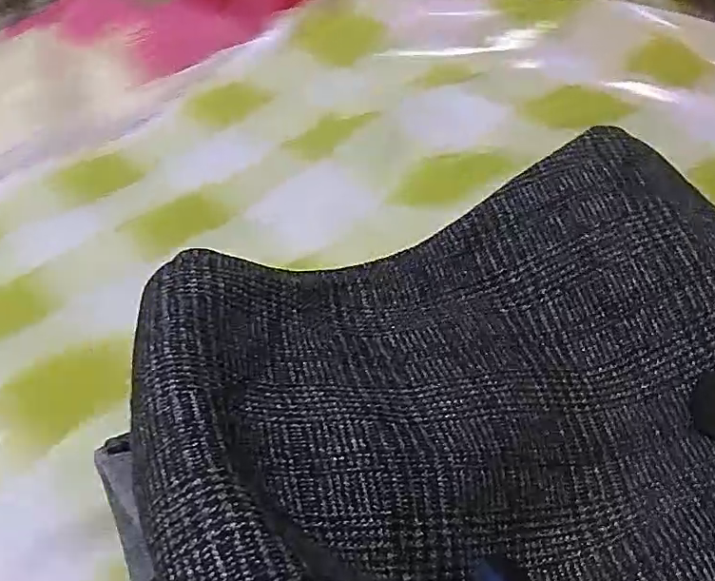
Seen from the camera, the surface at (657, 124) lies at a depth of 376mm.
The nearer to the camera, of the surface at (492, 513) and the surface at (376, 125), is the surface at (492, 513).
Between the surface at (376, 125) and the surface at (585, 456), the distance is 294mm.
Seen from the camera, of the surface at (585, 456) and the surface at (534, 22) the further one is the surface at (534, 22).
